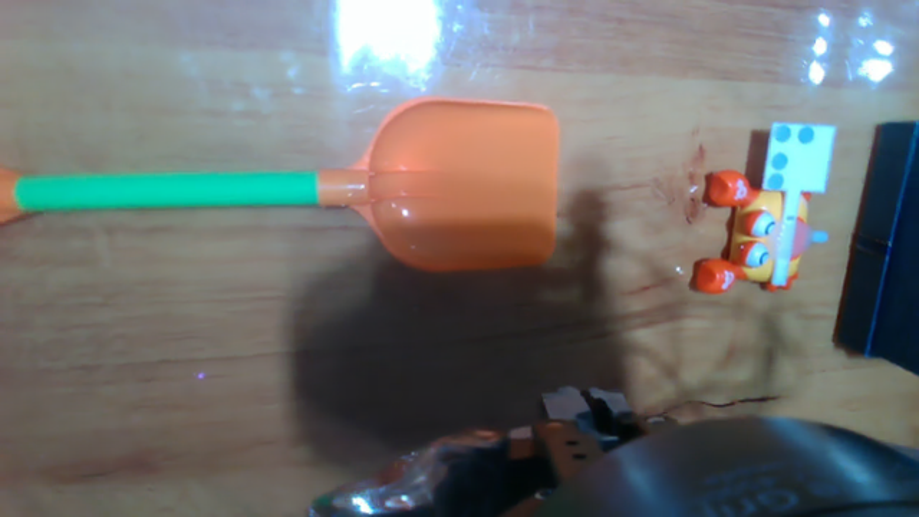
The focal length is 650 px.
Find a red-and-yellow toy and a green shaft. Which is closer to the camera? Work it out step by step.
Red-and-yellow toy: at (754, 203), depth ≈ 40.6 cm
Green shaft: at (177, 188), depth ≈ 36.7 cm
Depths: 36.7 < 40.6
Answer: green shaft
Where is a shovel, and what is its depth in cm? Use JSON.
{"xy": [448, 185], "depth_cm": 39.1}
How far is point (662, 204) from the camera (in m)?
0.425
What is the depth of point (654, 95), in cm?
40.8
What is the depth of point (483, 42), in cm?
39.1
